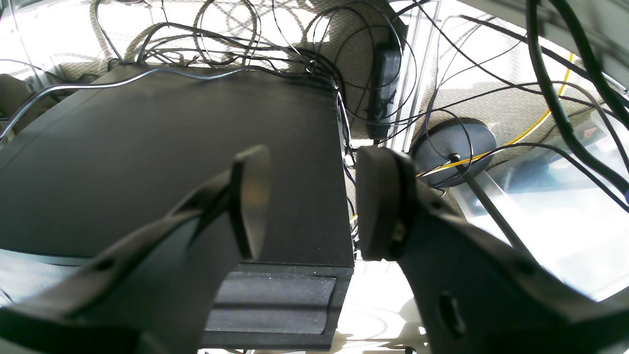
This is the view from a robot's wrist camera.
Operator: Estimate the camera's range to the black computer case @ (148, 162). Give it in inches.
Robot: 13.0
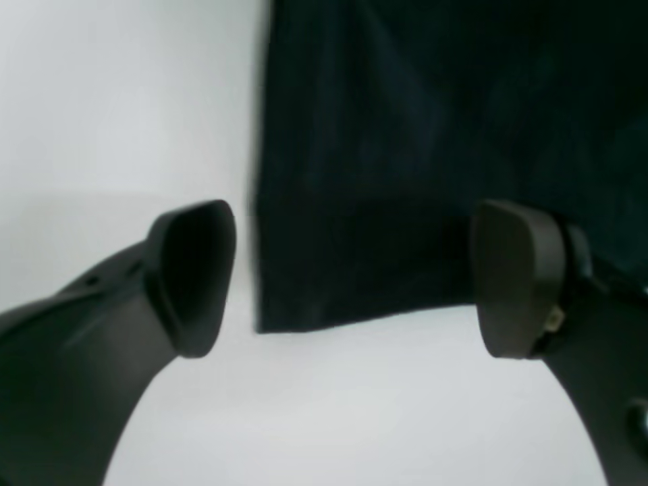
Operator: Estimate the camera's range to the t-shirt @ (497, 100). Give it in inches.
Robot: 4.4
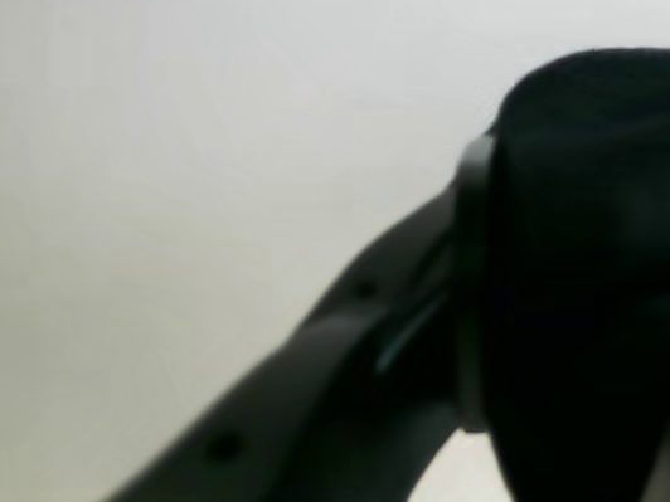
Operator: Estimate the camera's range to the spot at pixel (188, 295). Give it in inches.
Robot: 22.0
